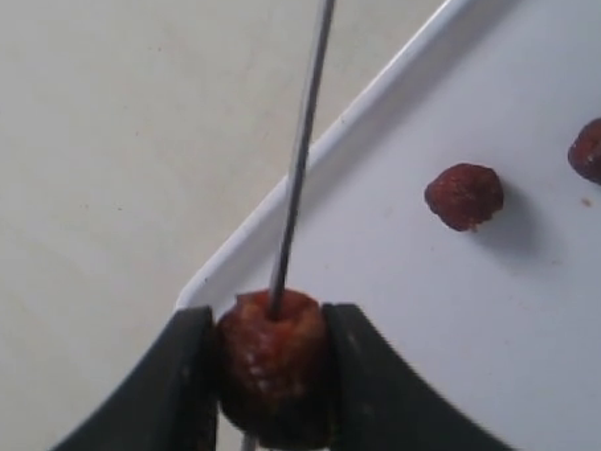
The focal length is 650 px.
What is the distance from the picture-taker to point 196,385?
0.318ft

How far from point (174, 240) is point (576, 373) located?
0.188 m

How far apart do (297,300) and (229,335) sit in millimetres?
13

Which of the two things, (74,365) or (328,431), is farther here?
(74,365)

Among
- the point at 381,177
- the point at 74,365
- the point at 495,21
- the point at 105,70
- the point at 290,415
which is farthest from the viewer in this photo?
the point at 74,365

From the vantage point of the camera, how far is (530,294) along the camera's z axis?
27.3 centimetres

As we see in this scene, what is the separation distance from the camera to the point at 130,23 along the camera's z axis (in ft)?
1.005

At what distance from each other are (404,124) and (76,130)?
171mm

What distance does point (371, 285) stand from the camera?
0.967 ft

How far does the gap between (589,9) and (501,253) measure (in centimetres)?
9.8

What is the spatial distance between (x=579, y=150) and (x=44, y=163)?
25.9 centimetres

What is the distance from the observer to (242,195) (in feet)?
1.011

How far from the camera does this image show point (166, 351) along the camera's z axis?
3.88 inches

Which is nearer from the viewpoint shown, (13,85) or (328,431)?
(328,431)

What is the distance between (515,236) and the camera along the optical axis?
26.9 cm

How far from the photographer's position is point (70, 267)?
35.5cm

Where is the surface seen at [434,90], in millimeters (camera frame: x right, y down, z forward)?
(54, -55, 266)

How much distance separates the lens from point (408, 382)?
0.090m

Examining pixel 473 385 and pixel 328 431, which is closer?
pixel 328 431

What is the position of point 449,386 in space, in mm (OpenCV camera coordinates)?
(64, 69, 294)

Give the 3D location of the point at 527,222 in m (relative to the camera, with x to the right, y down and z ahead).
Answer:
(0.089, -0.001, 0.267)

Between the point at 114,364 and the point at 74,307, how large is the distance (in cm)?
3.8

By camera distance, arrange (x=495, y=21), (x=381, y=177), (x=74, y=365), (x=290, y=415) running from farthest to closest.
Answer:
(x=74, y=365) > (x=381, y=177) > (x=495, y=21) > (x=290, y=415)
